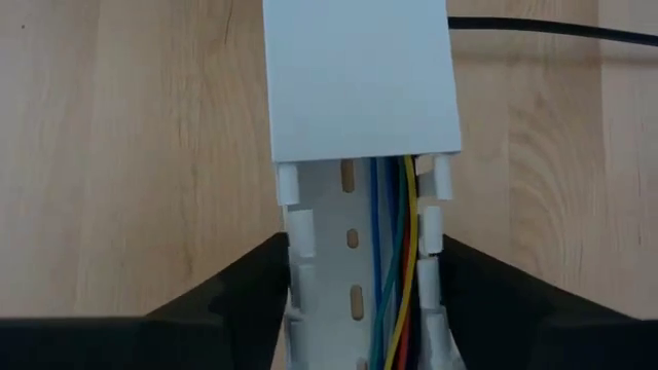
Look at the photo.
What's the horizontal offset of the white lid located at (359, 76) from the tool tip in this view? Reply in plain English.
Should be 0.3 centimeters to the left.
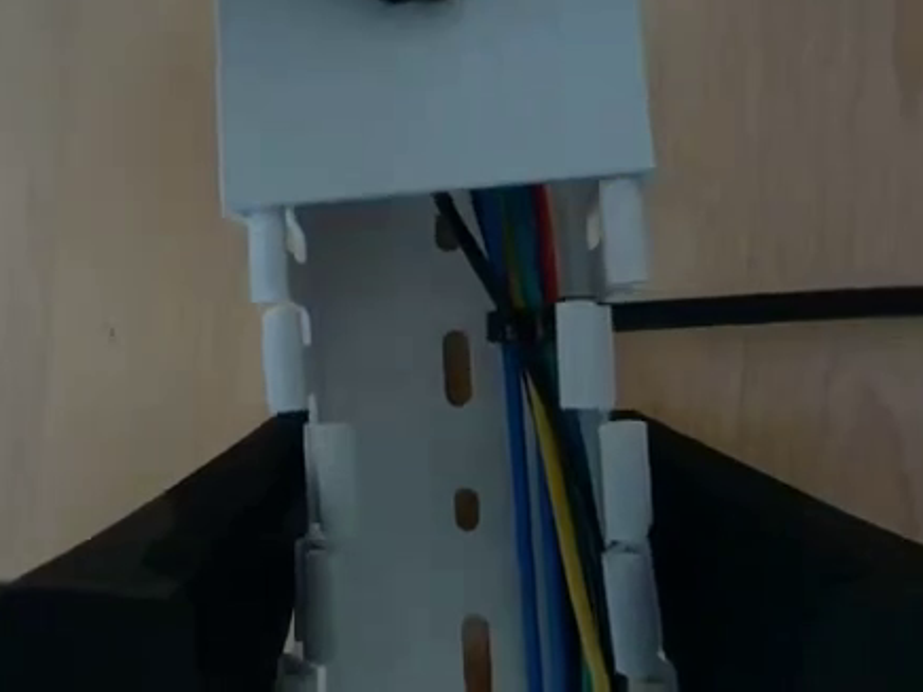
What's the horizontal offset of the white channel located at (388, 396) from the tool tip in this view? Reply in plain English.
Should be 1.3 centimeters to the left.
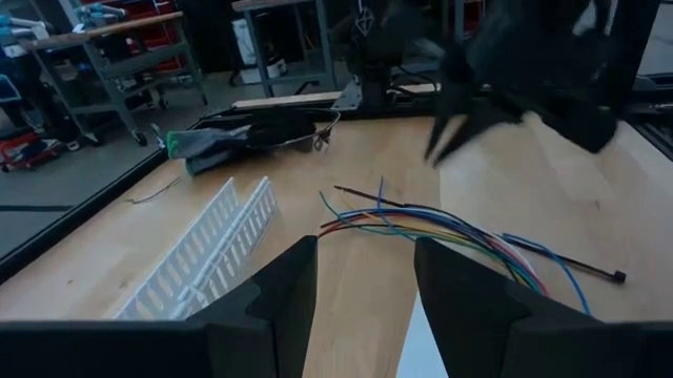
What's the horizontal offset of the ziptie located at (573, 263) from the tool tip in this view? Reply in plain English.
Should be 18.4 centimeters to the right.
